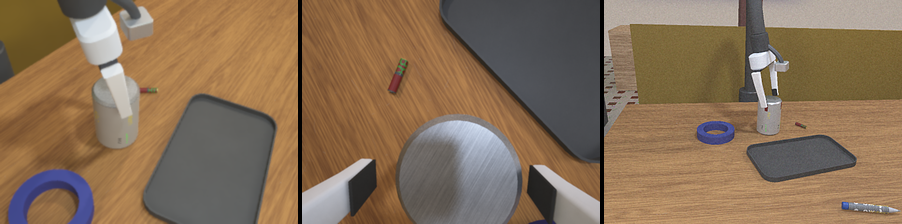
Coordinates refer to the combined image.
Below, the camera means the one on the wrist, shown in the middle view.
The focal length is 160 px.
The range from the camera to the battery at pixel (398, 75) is 203 mm.
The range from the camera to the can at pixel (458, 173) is 92 mm.
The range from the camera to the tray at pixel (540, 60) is 199 mm.
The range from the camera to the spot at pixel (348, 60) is 220 mm.
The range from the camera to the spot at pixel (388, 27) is 219 mm.
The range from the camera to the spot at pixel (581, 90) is 193 mm.
